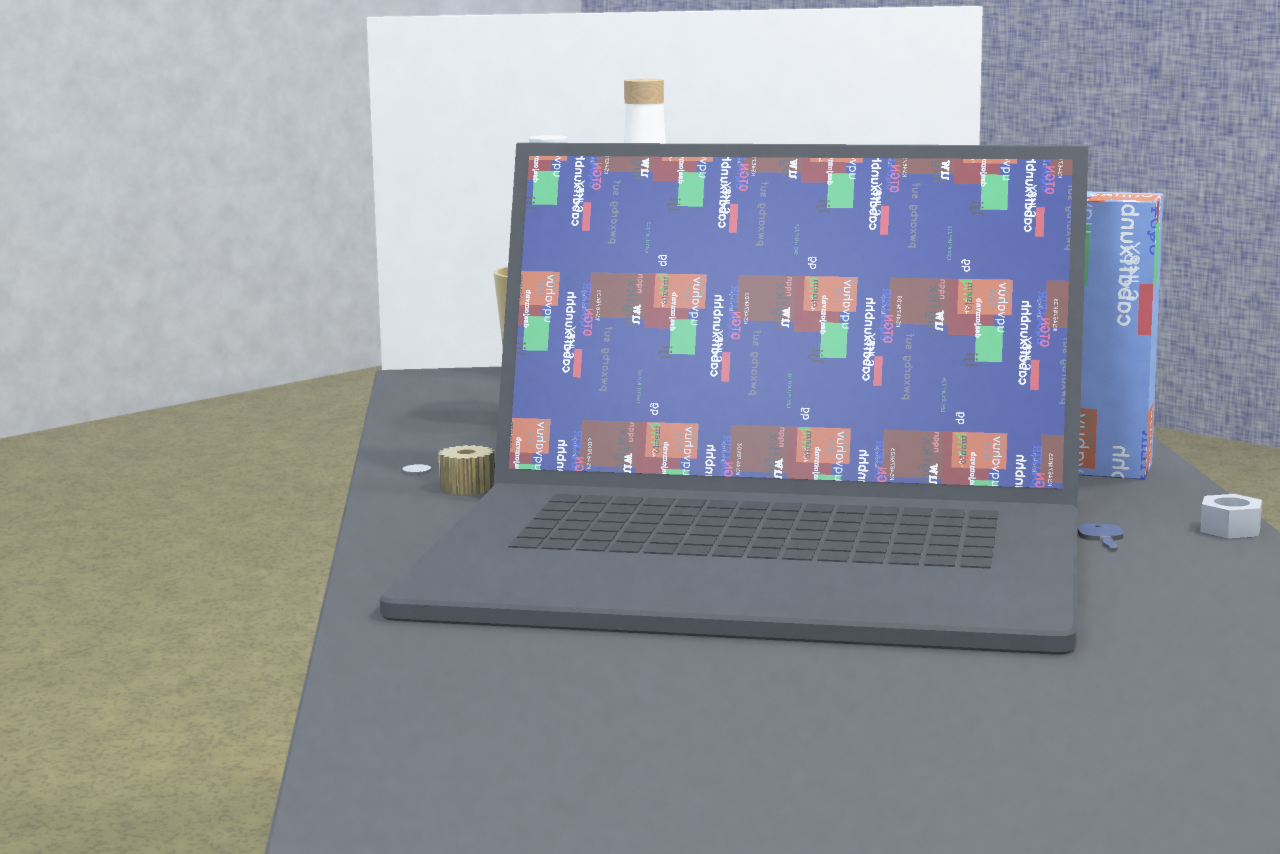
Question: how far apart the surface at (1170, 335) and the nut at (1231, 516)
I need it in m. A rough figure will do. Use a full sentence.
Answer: The distance of the surface at (1170, 335) from the nut at (1231, 516) is about 3.8 meters.

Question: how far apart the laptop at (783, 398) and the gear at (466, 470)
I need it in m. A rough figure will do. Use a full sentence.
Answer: The distance of the laptop at (783, 398) from the gear at (466, 470) is about 0.2 meters.

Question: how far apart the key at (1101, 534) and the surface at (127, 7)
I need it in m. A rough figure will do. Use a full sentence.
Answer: The distance of the key at (1101, 534) from the surface at (127, 7) is about 4.2 meters.

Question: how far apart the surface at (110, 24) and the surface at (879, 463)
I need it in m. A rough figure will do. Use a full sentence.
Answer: The distance of the surface at (110, 24) from the surface at (879, 463) is about 4.1 meters.

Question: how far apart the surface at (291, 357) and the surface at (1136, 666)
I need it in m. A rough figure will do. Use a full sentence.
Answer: The distance of the surface at (291, 357) from the surface at (1136, 666) is about 4.7 meters.

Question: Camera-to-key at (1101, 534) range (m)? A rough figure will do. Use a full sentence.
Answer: From the lens, the key at (1101, 534) is about 1.2 meters away.

